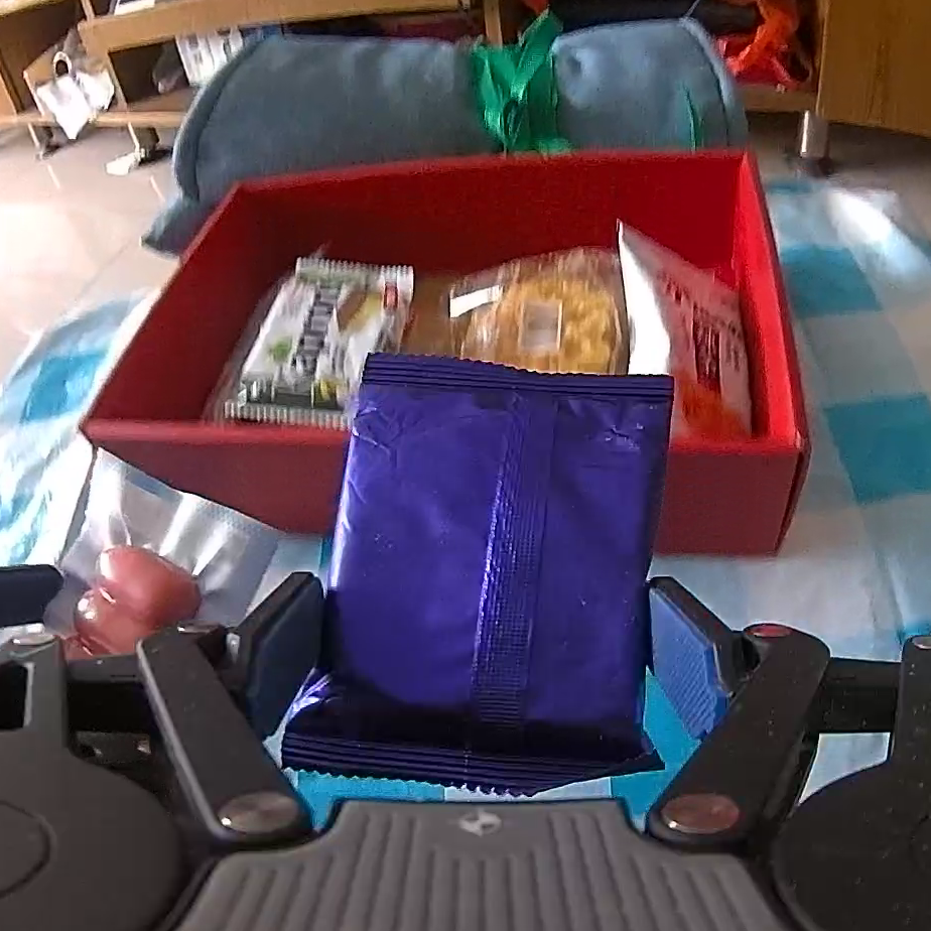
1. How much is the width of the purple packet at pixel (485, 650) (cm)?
about 6.0 centimetres
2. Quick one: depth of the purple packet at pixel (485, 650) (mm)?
about 130 millimetres
